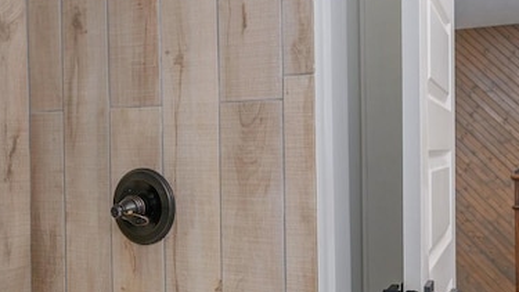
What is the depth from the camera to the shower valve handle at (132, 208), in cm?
142.7
